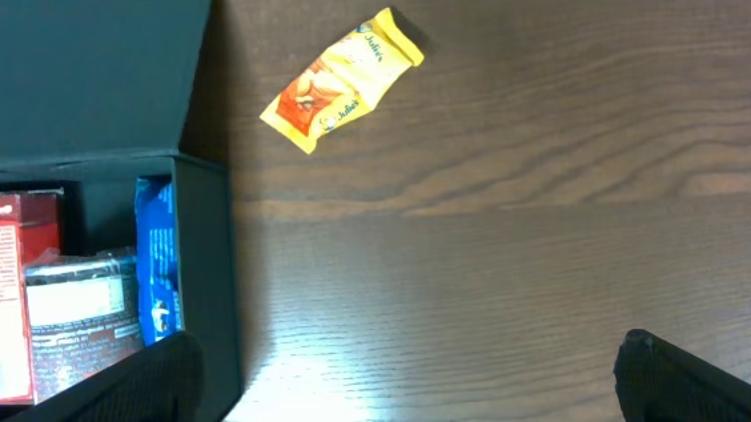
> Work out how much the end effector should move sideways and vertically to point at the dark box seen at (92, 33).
left by 229 millimetres, then up by 56 millimetres
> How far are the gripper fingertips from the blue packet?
about 259 millimetres
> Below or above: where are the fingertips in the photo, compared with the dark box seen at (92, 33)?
below
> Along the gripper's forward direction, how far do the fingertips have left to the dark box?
about 262 millimetres
